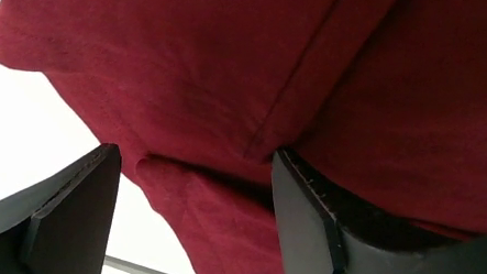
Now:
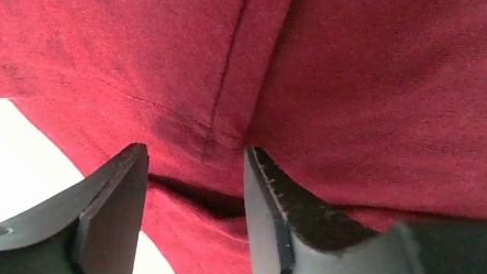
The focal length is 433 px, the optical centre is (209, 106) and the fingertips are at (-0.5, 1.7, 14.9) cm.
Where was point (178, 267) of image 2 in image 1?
[196, 258]
